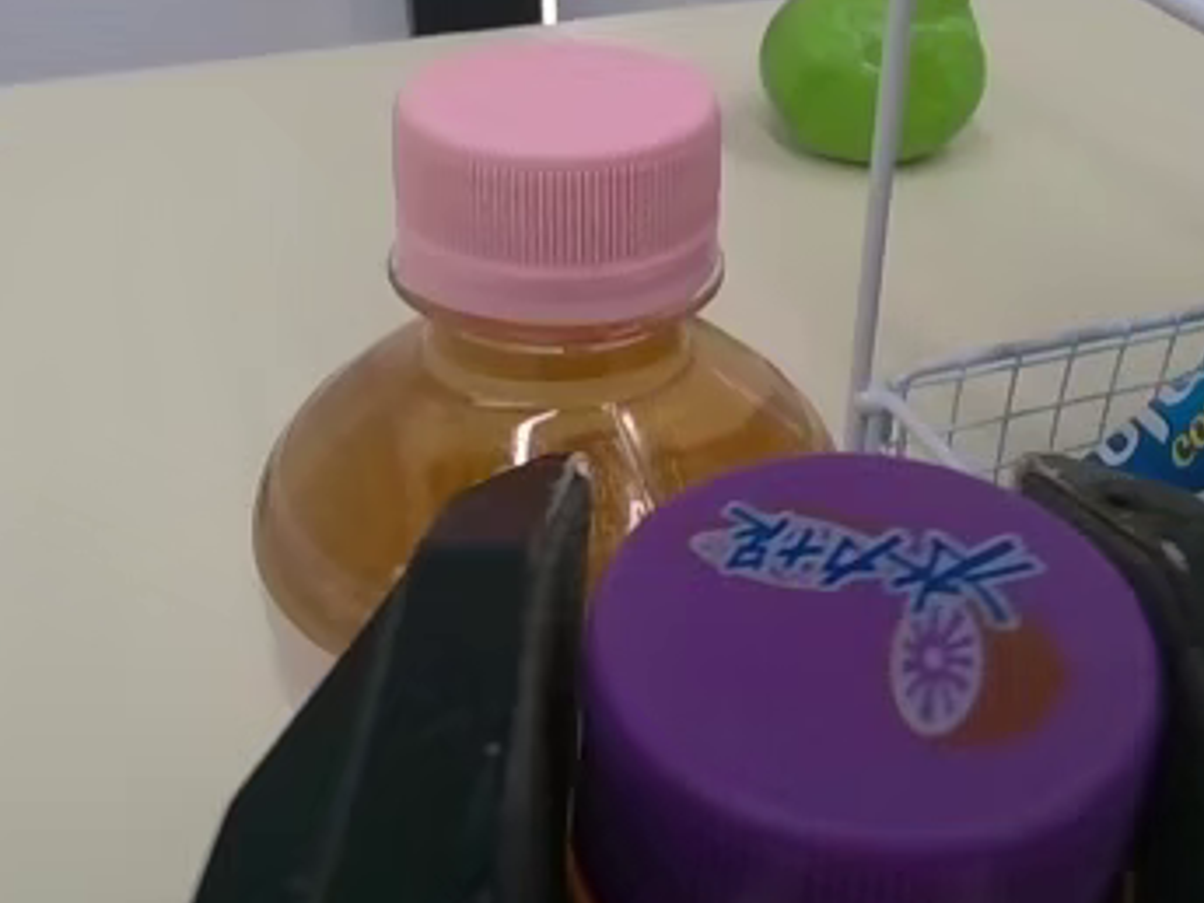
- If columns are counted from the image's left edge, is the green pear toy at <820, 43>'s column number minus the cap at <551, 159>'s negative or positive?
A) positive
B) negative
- A)
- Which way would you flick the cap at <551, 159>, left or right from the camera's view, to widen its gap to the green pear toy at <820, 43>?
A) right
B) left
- B)
